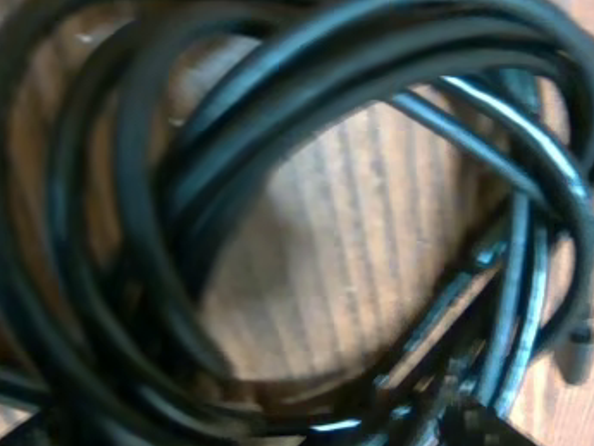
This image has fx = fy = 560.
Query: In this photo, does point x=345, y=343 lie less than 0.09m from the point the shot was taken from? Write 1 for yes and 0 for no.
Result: 0
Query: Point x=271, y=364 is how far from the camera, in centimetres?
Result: 13.1
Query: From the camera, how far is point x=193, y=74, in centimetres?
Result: 8.8
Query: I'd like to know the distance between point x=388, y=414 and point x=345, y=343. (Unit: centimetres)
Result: 2.0
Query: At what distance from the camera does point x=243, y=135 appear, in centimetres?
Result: 8.2
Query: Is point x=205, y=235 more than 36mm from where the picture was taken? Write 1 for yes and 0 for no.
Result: 1
